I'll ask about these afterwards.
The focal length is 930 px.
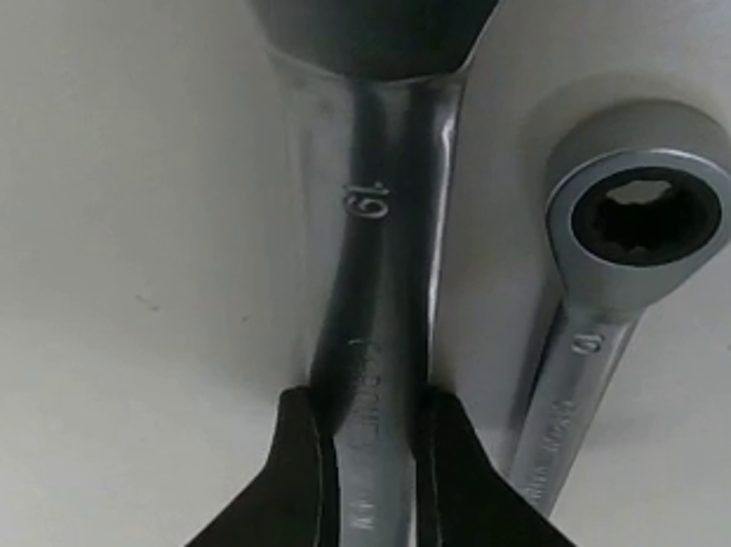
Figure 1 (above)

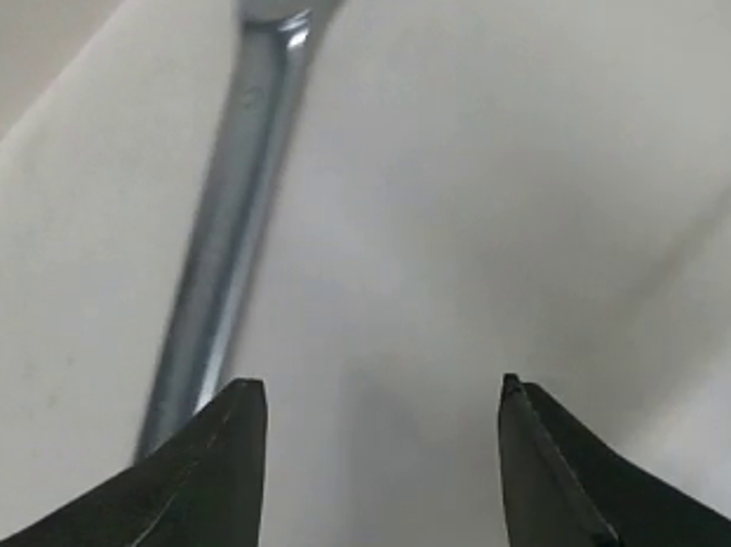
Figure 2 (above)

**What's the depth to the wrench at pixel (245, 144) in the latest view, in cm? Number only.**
23.6

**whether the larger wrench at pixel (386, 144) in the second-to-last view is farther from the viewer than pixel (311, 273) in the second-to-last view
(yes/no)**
no

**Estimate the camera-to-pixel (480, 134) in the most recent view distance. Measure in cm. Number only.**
21.4

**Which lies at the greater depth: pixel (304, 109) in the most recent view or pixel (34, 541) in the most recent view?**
pixel (304, 109) in the most recent view

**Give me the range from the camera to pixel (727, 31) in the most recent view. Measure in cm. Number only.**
19.7

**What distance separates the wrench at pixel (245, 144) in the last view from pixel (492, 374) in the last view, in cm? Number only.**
8.7

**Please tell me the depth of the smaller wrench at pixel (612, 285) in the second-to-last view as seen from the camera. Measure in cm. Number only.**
10.9

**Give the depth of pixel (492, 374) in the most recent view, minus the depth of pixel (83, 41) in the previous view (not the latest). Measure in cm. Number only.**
9.8

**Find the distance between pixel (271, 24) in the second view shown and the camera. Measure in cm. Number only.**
24.1

